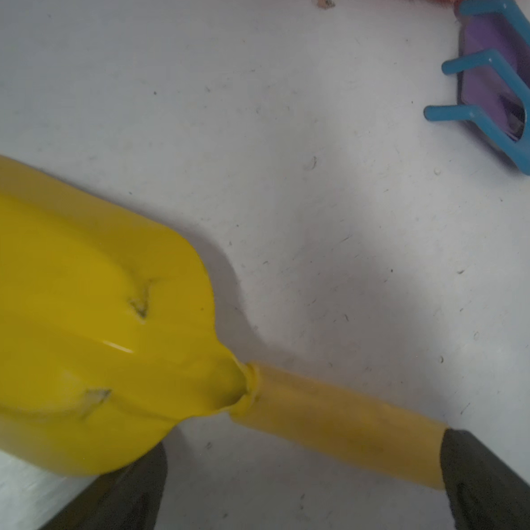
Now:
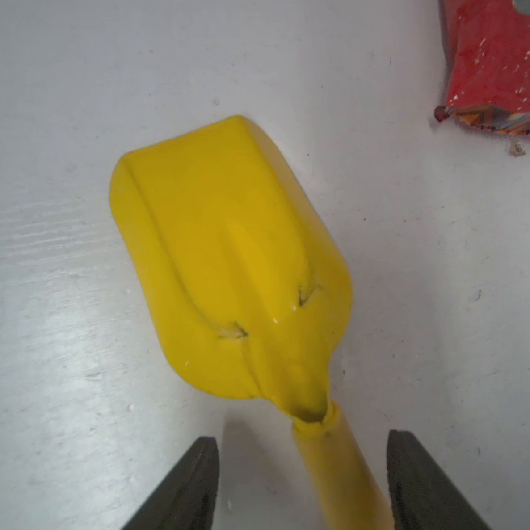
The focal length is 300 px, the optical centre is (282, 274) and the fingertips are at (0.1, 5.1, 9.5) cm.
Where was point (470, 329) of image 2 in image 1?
[312, 198]
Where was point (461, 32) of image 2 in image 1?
out of view
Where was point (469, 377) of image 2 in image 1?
[321, 249]
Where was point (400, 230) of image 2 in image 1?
[205, 102]
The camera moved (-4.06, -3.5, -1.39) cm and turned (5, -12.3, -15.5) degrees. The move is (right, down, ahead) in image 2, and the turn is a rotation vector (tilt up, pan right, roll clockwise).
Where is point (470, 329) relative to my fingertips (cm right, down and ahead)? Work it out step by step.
Match in image 1: (312, 198)
Lens distortion: small, but non-square pixels can throw off triangulation
Depth ≈ 14.0 cm
Right of the camera ≈ 8.7 cm
Down from the camera ≈ 2.3 cm
Offset = (right, down, depth) - fingertips = (8.7, 2.3, 14.0) - (0.1, 5.1, 9.5) = (8.6, -2.8, 4.5) cm
Between the fingers? no
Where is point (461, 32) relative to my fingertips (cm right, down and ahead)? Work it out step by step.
Match in image 1: out of view, so can't triangulate
Depth ≈ 12.6 cm
Right of the camera ≈ 7.5 cm
Down from the camera ≈ -9.5 cm
Offset = (right, down, depth) - fingertips = (7.5, -9.5, 12.6) - (0.1, 5.1, 9.5) = (7.4, -14.6, 3.1) cm
Between the fingers? no
